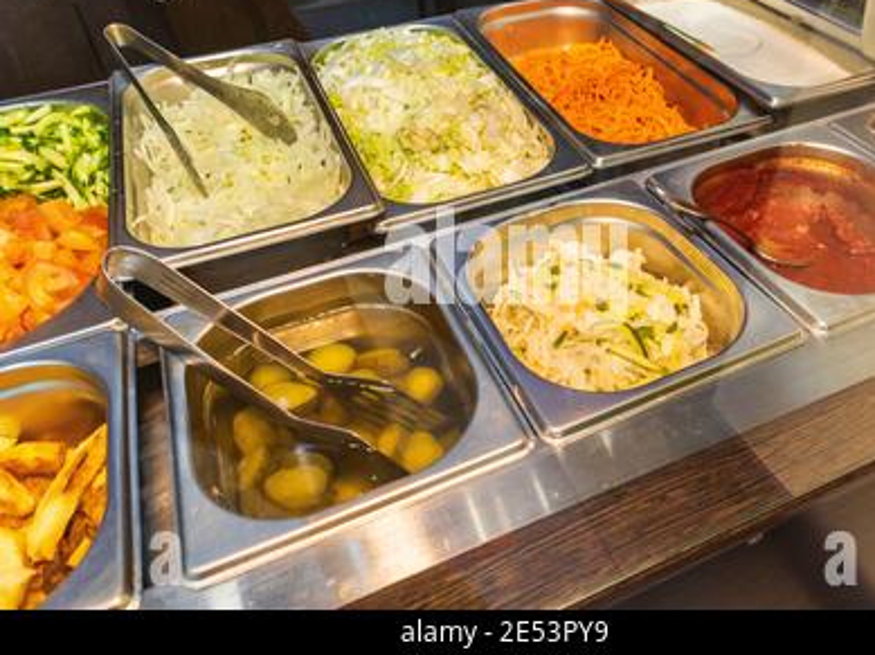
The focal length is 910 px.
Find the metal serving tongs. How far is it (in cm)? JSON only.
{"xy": [264, 343], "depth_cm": 50.2}
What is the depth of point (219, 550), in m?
0.411
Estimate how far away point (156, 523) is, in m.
0.431
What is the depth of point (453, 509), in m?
0.433
